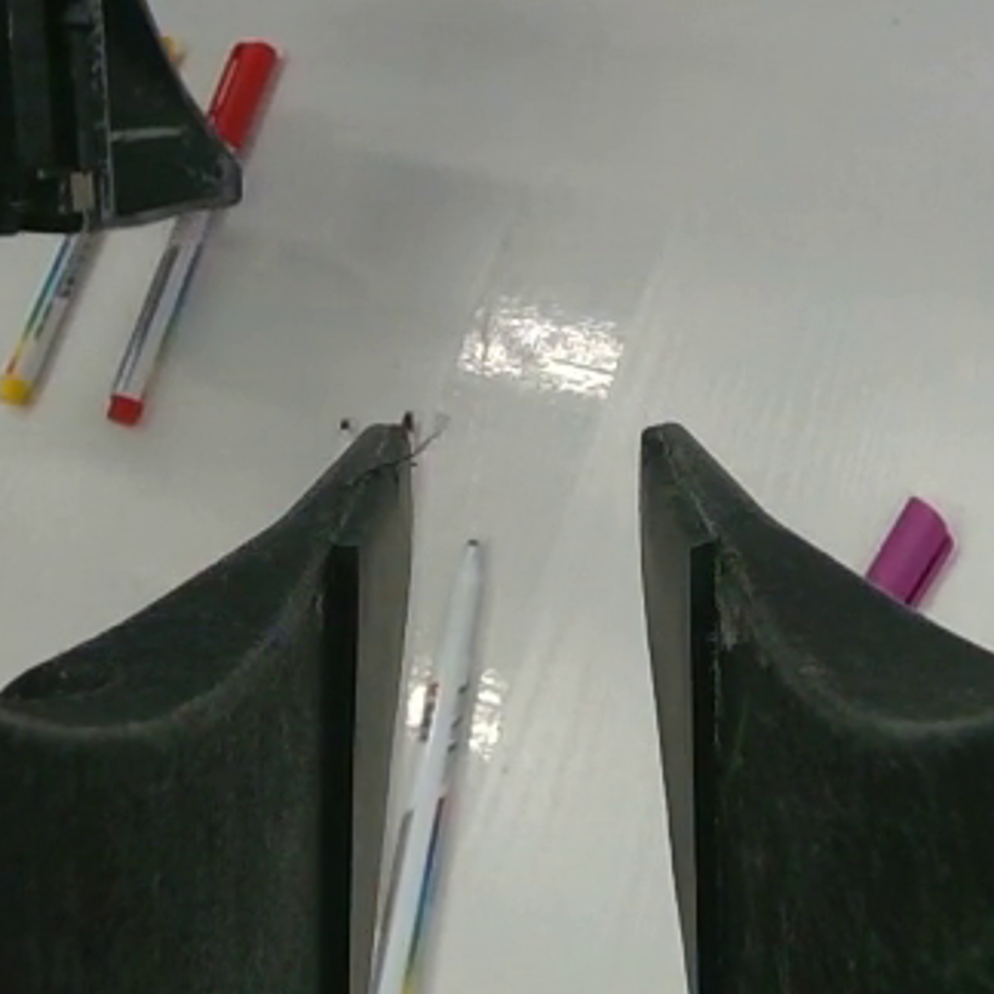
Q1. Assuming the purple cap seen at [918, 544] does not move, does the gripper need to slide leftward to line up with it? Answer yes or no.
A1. No

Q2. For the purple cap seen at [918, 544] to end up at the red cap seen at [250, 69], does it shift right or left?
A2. Left

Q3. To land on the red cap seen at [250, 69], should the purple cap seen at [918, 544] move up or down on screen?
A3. Up

